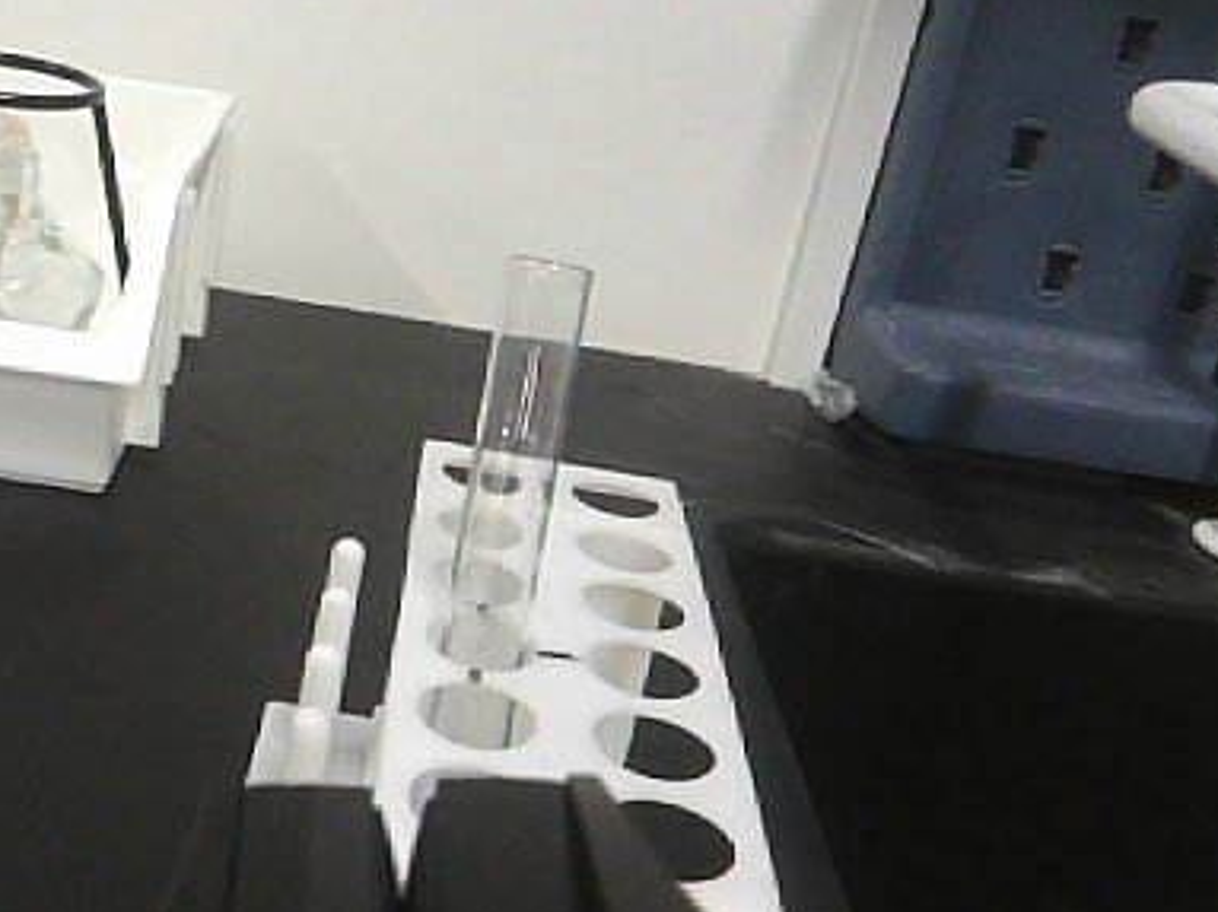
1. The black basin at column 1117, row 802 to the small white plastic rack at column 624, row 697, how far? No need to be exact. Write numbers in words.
Forty-five centimetres.
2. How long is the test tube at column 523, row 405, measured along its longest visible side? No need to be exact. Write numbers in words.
Nine centimetres.
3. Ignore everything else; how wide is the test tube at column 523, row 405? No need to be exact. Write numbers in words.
Two centimetres.
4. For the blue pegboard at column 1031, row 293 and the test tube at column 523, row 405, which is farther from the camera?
The blue pegboard.
